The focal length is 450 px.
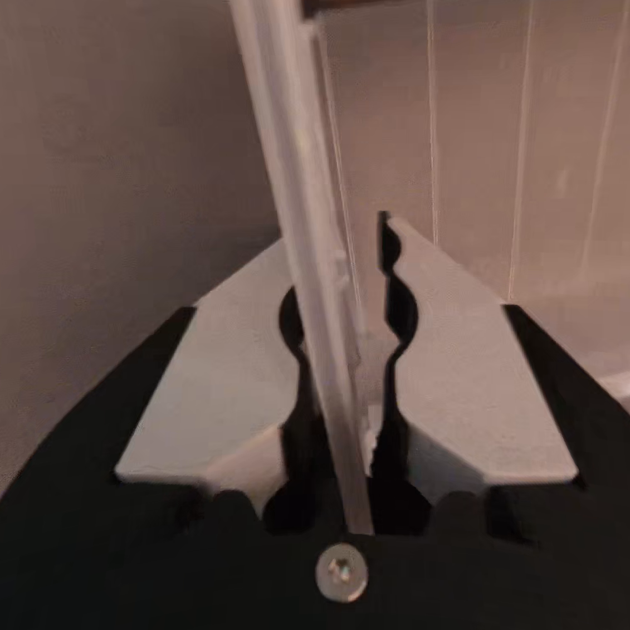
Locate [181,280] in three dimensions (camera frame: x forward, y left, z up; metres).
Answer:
(0.175, 0.049, 0.015)

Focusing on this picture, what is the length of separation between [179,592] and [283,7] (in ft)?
0.22

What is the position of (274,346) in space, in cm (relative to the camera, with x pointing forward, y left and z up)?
(8.8, 0.7, -0.5)

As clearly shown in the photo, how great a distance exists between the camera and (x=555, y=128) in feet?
0.50

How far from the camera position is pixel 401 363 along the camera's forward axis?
0.268ft

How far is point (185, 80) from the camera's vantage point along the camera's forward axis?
13.3 cm

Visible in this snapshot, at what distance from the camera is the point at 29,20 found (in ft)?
0.40

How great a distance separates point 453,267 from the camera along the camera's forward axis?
104 mm

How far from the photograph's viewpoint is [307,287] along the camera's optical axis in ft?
0.25

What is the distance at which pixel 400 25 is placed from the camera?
0.422 feet

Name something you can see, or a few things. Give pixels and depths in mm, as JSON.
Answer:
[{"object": "white slatted box", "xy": [574, 102], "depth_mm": 147}]

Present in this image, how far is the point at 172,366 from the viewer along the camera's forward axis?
0.09 m
